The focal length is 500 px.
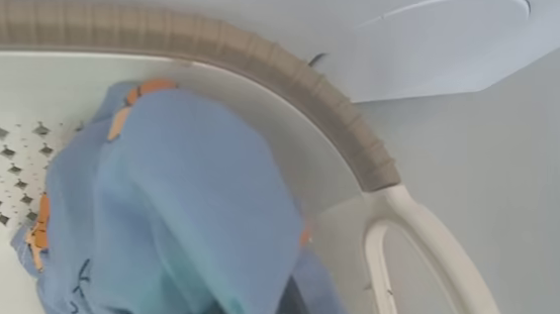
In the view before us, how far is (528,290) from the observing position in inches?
12.99

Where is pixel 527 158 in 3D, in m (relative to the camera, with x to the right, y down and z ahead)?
(0.181, 0.001, 0.365)

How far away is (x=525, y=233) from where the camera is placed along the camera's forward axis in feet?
1.13

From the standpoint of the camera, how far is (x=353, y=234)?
152 millimetres

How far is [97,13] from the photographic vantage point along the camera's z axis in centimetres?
11.7

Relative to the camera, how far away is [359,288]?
0.16 meters

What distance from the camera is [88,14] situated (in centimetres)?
11.6

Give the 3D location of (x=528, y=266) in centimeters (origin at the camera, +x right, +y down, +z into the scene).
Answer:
(17.1, 7.5, 33.6)

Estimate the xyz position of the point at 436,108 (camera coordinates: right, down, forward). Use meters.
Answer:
(0.108, -0.033, 0.345)

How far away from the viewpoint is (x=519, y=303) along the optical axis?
1.063ft

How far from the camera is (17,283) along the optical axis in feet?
0.75

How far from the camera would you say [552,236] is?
0.35 metres
